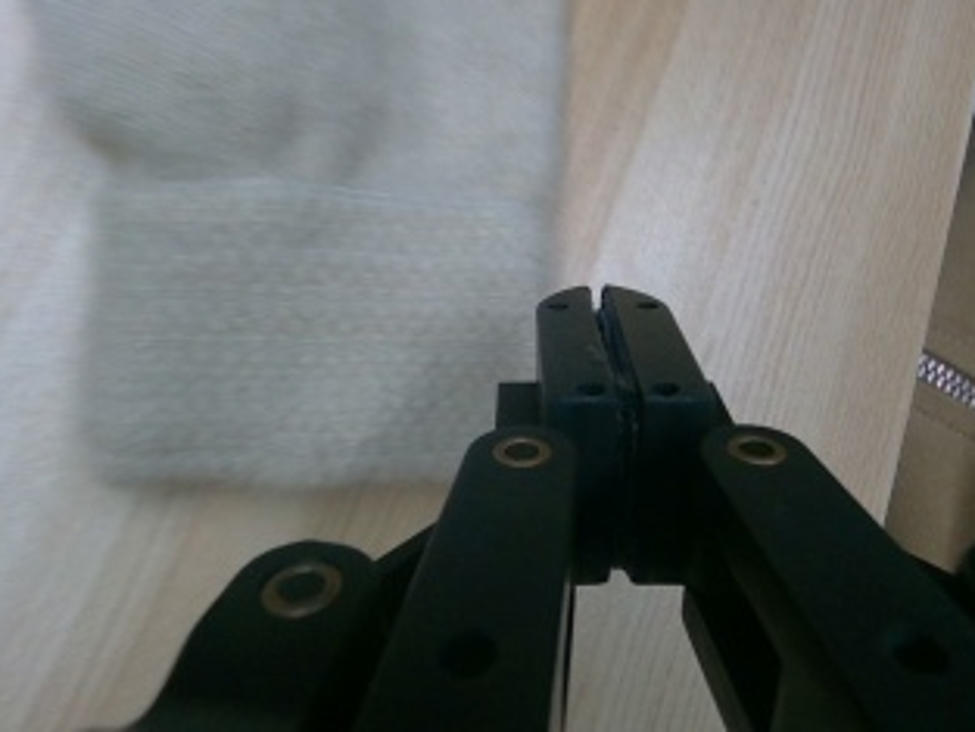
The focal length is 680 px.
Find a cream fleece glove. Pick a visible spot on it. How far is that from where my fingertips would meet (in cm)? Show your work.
Where the fingertips would meet: pixel (581, 329), depth ≈ 10.8 cm
Cream fleece glove: pixel (319, 123), depth ≈ 12.5 cm
Ahead = object depth - fingertip depth = 12.5 - 10.8 = 1.7 cm
Right of the fingertips ≈ -4.8 cm
Down from the fingertips ≈ -3.9 cm
Total distance = √(ahead² + right² + down²) = √(1.7² + (-4.8)² + (-3.9)²) = 6.4 cm
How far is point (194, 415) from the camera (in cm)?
11.7
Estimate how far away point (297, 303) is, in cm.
12.2
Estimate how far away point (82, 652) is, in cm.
11.2
